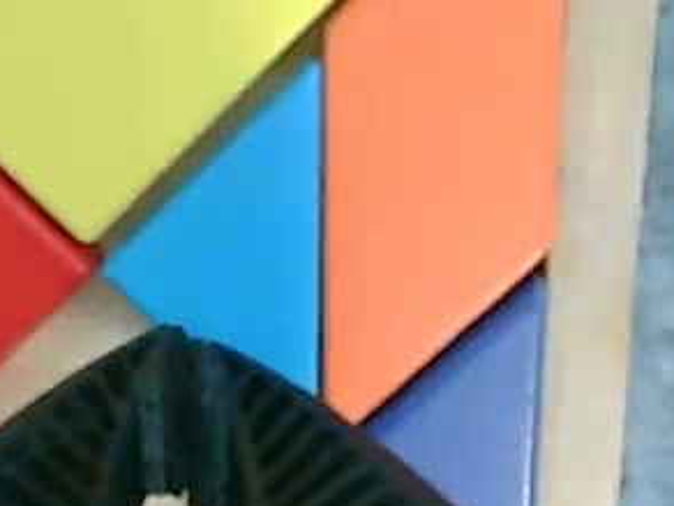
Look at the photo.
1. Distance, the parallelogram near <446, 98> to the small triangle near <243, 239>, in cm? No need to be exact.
3 centimeters.
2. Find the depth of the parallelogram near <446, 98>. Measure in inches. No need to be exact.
5 inches.
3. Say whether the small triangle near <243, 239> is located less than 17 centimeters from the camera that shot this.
Yes.
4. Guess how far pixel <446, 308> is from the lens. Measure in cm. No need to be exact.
12 centimeters.
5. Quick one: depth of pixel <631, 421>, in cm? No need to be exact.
13 centimeters.
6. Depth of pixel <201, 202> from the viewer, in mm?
117 millimeters.
